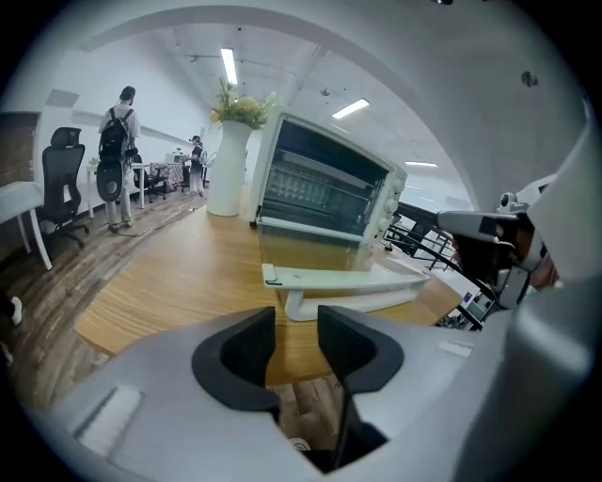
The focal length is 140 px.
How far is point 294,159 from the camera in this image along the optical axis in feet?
0.94

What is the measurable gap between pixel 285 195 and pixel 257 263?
0.18 meters

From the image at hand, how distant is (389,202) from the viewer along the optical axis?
0.36 metres

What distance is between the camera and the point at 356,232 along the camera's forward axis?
1.335 ft

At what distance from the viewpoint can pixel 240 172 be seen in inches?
12.78

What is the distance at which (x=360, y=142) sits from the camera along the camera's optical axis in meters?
0.28

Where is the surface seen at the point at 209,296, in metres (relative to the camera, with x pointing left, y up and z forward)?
(0.093, -0.060, 0.128)

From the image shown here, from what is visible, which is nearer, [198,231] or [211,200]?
[198,231]

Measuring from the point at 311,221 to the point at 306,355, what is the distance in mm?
289

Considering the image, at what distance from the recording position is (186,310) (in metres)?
0.10

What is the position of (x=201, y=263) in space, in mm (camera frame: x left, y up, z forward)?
(129, -32, 168)

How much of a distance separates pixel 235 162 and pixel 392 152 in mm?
6328

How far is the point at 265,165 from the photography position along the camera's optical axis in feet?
0.84

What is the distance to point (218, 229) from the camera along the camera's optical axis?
27.2 cm

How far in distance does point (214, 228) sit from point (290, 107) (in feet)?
0.94

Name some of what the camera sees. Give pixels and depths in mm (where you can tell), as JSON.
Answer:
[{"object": "white handle", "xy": [348, 278]}, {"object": "white toaster oven", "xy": [324, 187], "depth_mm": 335}]

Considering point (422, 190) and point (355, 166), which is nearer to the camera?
point (355, 166)

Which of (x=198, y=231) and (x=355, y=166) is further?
(x=355, y=166)
